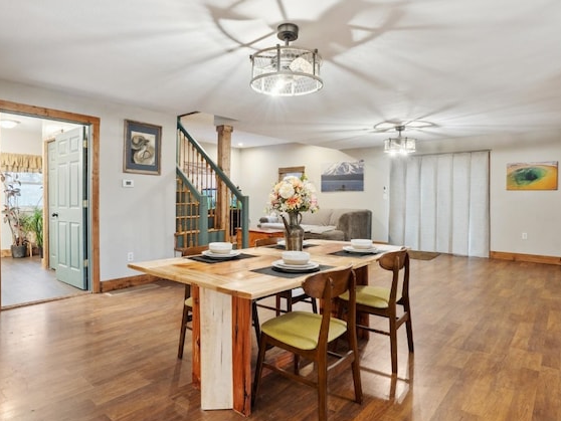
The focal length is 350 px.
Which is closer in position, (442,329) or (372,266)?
(442,329)

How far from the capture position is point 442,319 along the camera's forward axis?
3446 mm

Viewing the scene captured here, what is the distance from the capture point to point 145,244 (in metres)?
4.68

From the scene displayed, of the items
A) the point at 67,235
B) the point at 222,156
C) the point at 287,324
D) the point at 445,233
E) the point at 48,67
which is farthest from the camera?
the point at 445,233

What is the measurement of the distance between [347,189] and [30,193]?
689 cm

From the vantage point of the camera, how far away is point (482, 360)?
2.59 m

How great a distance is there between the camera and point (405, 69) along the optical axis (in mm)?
3221

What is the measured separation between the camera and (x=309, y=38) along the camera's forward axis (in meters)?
2.58

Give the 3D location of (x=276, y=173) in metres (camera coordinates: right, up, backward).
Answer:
(-0.10, 1.03, -9.65)

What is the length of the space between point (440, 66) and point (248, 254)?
2.39 meters

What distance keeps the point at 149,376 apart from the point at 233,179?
8.51m

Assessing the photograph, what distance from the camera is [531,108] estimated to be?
14.8 feet

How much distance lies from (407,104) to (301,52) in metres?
2.51

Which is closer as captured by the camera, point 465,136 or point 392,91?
point 392,91

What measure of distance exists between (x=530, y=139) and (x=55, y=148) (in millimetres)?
7715

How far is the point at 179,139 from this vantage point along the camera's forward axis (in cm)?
543

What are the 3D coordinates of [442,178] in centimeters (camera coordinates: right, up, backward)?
(327, 66, -720)

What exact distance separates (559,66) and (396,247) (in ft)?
7.04

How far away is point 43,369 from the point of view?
232 centimetres

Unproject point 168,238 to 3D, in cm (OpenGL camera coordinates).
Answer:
(-159, -40, -496)

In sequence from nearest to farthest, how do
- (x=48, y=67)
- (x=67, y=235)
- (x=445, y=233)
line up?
(x=48, y=67) < (x=67, y=235) < (x=445, y=233)

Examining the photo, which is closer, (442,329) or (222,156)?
(442,329)

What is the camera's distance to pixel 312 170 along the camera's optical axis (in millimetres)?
9072
